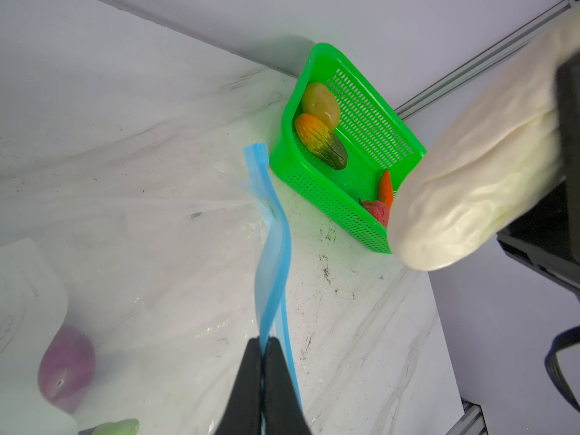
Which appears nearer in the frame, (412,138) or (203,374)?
(203,374)

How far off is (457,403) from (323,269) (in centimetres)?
45.4

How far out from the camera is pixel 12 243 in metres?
0.205

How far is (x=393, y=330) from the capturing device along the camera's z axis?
0.515 meters

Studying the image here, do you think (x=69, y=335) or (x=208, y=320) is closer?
(x=69, y=335)

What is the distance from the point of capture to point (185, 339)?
0.911 feet

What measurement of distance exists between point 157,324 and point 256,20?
1.521 feet

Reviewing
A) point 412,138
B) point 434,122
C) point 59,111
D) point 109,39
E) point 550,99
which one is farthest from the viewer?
point 434,122

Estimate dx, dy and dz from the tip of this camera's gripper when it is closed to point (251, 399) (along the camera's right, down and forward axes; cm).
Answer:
(0.0, -0.4, -2.8)

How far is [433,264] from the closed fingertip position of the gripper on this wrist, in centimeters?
9.7

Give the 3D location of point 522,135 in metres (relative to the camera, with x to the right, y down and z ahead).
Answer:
(0.095, -0.032, 0.111)

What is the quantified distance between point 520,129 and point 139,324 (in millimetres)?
328

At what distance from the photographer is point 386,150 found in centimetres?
58.0

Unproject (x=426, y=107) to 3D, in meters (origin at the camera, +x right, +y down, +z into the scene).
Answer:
(0.372, -0.284, 0.716)

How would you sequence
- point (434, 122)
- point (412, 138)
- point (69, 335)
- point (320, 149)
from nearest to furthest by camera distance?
point (69, 335)
point (320, 149)
point (412, 138)
point (434, 122)

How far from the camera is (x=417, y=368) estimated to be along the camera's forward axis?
531 mm

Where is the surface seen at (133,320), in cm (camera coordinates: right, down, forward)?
(-17.0, 10.5, 25.0)

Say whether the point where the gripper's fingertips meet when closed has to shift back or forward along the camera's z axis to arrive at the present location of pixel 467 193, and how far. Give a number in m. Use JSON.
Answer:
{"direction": "forward", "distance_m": 0.023}

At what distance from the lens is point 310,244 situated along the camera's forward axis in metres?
0.433

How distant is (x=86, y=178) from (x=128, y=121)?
0.287 feet

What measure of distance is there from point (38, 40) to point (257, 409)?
41.5cm

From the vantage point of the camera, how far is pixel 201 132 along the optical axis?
0.353 meters

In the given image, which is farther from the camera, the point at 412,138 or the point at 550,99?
the point at 412,138

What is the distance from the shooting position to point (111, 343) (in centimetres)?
23.4

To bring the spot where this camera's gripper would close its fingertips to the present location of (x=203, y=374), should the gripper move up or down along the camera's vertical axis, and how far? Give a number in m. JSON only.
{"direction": "down", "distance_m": 0.123}

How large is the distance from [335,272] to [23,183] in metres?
0.438

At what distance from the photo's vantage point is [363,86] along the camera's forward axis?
48.4cm
